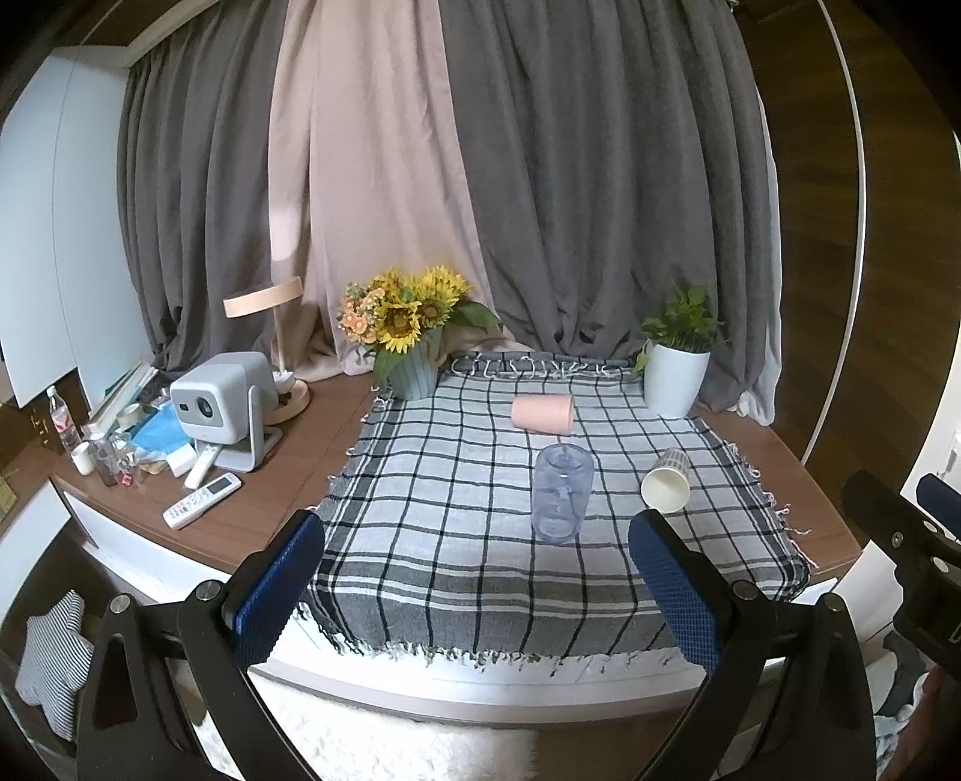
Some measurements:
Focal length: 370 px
Which has the shorter real-world length, the pink cup at pixel (548, 413) or the white potted plant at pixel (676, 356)?
Answer: pink cup
Against the white potted plant as a reference, what is the depth of the checked cloth at pixel (435, 557) relative to the camera? Answer farther or closer.
Answer: closer
Toward which side of the frame must the white potted plant be moved to get to the checked cloth at pixel (435, 557)? Say left or right.
Answer: left
Toward the checked cloth at pixel (435, 557): must the white paper cup at pixel (665, 486) shift left or right in the frame?
Answer: left
The pink cup at pixel (548, 413) is the goal; which way does the checked cloth at pixel (435, 557) move relative to the camera: farther or closer?
Answer: farther
where is the white paper cup at pixel (665, 486) relative to the pink cup at pixel (548, 413) in camera left/right, up/down, forward/back terms? Use inches.
Answer: right by 5.6 / down by 4.0 / back by 6.6
